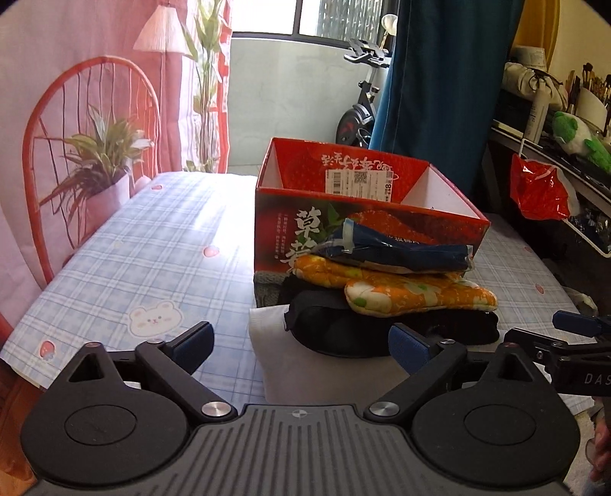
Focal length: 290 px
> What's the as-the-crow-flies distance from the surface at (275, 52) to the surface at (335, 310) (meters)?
2.066 meters
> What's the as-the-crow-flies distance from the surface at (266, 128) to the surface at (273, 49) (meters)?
0.617 meters
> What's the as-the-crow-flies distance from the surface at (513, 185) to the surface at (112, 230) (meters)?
0.792 meters
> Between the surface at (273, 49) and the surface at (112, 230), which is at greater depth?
the surface at (273, 49)
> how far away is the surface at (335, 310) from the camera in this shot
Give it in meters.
0.211 meters
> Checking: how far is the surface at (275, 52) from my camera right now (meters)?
1.625 meters
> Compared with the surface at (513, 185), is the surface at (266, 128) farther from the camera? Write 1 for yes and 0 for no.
1
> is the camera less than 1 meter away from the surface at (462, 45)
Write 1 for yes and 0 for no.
1
